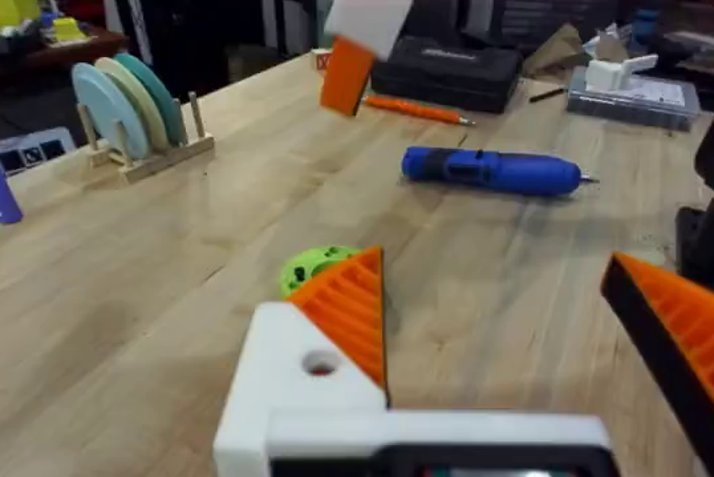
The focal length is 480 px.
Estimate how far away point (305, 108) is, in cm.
76.1
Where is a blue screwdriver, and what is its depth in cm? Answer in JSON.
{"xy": [495, 168], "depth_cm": 55.2}
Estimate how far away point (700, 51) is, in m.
1.229
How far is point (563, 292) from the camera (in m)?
0.439
